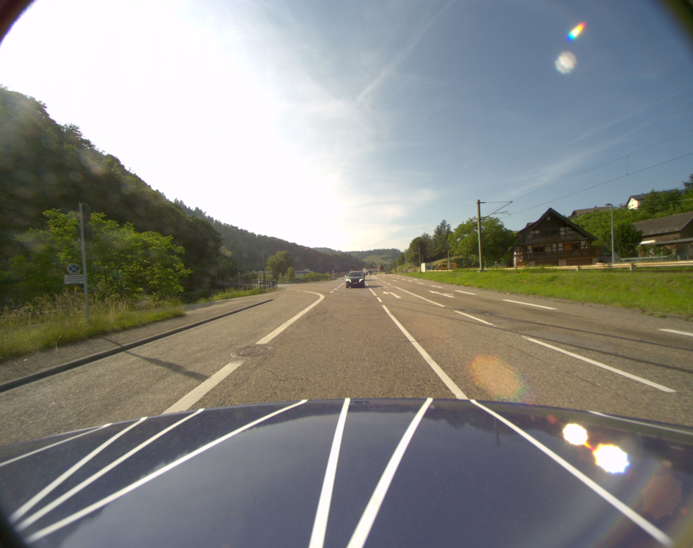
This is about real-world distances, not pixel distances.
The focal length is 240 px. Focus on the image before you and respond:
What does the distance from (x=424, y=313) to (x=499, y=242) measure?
50.2m

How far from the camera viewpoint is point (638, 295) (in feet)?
30.7

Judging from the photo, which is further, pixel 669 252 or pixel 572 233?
pixel 572 233

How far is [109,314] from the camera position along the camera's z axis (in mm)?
7233

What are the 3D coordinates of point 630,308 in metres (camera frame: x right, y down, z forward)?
(9.19, 1.02, 7.92)

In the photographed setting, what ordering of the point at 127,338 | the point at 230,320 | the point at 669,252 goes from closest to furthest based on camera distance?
the point at 127,338
the point at 230,320
the point at 669,252

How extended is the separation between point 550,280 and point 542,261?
29112 millimetres

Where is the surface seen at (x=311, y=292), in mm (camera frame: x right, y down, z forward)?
(-3170, 1400, 21238)

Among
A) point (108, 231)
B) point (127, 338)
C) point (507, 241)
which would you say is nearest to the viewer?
point (127, 338)

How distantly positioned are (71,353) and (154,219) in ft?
277

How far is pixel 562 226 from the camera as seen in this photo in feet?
126

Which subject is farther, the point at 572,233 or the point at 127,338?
the point at 572,233

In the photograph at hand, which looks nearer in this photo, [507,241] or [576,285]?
[576,285]

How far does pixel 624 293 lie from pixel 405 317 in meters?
9.36

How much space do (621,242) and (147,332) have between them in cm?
4533

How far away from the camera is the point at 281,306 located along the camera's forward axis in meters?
12.7

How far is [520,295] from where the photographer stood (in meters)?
13.2

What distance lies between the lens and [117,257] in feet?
49.9

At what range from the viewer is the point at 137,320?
25.1 feet

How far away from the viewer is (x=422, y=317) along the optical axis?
8431mm

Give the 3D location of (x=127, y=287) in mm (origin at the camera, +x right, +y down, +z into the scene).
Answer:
(-14232, 699, 15703)

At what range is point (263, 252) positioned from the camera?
37.1 metres

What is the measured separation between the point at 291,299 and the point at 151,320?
334 inches
